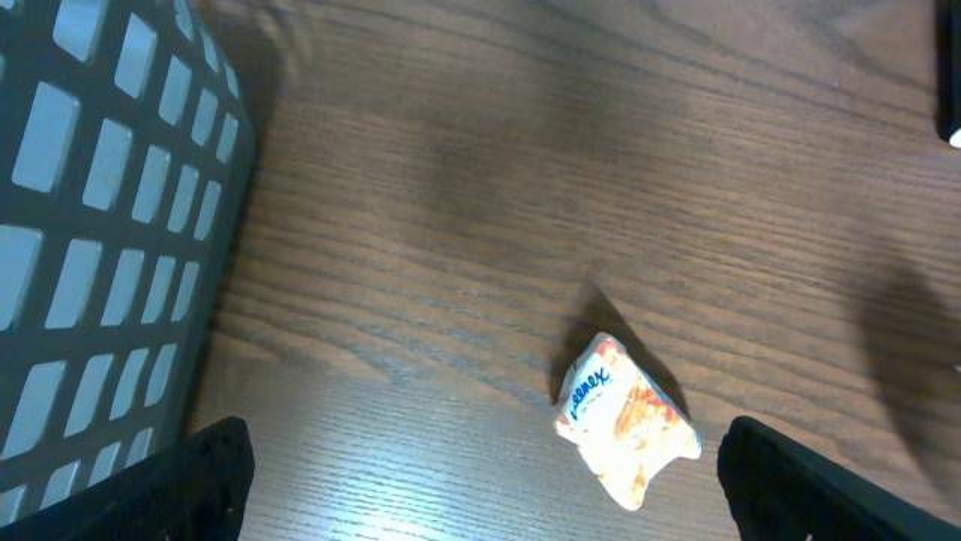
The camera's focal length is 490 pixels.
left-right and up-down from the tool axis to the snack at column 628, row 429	right by 64 millimetres, down by 85 millimetres
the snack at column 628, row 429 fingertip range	140 millimetres
